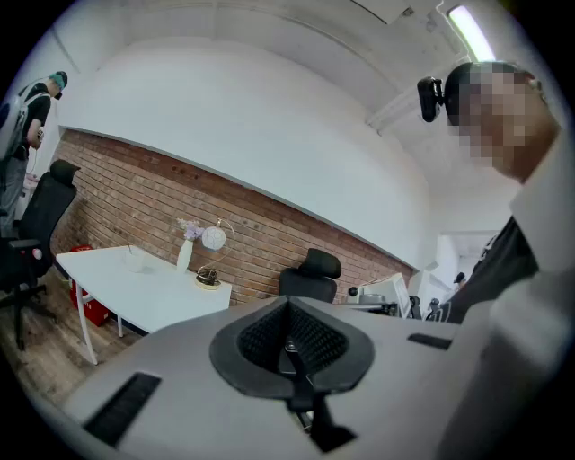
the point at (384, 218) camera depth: 122.7 cm
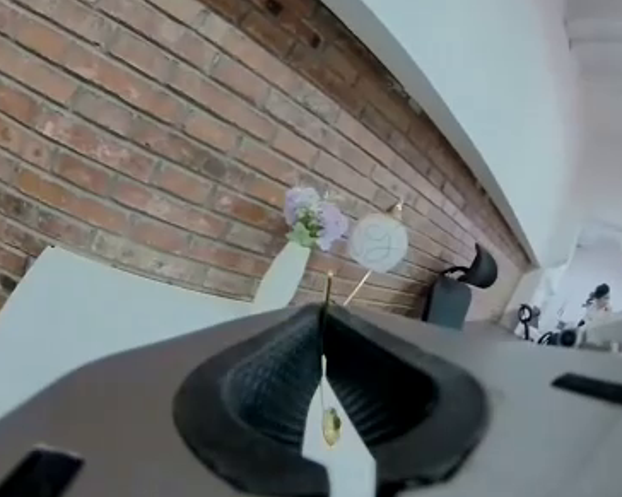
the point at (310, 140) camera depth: 55.4 cm
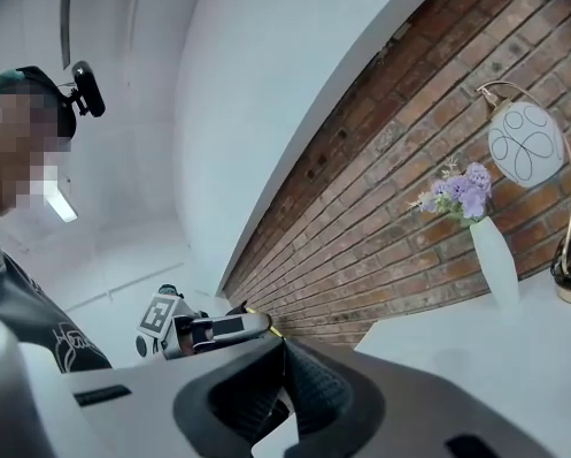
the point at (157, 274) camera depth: 224.2 cm
